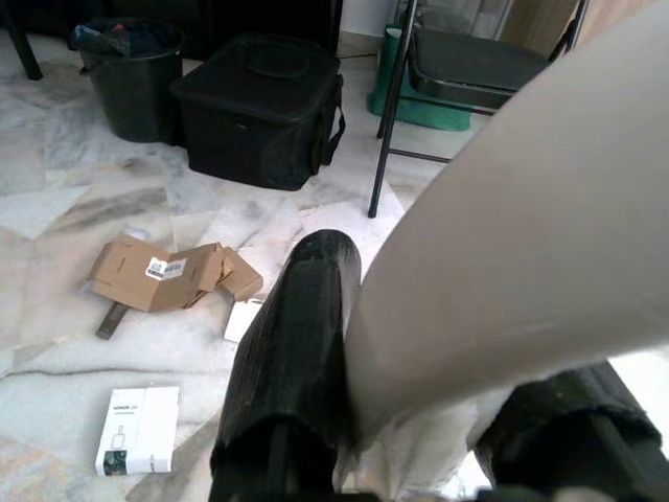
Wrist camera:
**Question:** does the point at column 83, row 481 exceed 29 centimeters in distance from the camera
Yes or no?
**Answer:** yes

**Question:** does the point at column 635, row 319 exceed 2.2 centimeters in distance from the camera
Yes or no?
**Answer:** yes

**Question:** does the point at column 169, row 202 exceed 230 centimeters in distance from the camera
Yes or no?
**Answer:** no

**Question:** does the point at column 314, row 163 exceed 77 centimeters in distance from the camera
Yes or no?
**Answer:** yes

